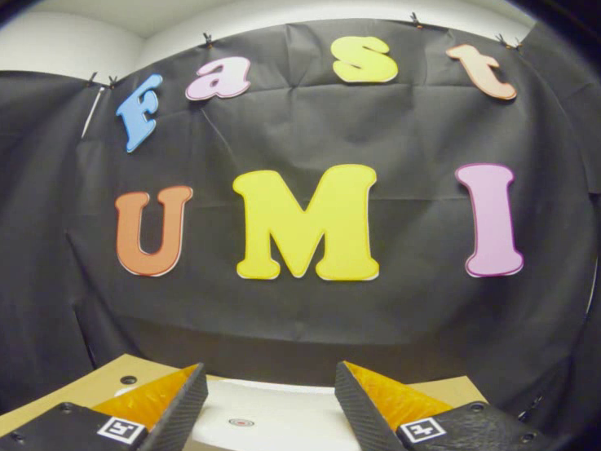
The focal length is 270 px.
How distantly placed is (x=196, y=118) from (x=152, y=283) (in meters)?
0.595

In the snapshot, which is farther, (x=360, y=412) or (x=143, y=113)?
(x=143, y=113)

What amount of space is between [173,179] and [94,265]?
486mm

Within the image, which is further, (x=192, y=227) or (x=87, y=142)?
(x=87, y=142)

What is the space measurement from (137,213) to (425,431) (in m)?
0.882

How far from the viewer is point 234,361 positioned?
0.624 metres

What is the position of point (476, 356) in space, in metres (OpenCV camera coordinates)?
(0.491, 0.371, 0.494)

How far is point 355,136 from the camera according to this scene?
606 millimetres

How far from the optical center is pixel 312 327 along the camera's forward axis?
59.5cm

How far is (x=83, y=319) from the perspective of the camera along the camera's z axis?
705 mm

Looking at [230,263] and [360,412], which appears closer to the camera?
[360,412]

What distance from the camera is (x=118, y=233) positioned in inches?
28.44

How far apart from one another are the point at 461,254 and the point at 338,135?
1.428 ft

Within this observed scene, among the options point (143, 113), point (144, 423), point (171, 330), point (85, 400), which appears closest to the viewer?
point (144, 423)

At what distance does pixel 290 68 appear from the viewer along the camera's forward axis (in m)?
0.653

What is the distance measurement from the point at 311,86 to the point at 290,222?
17.47 inches

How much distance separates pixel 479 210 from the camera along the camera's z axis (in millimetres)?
512

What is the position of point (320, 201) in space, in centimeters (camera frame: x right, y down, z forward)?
(4.8, -6.3, 60.6)

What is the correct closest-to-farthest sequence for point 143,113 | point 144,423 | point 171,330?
point 144,423 → point 171,330 → point 143,113

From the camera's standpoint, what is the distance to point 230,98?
681mm

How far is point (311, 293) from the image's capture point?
604 millimetres

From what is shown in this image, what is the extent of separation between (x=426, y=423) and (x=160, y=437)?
10.1cm

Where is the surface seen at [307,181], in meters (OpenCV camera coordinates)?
(0.019, -0.120, 0.616)
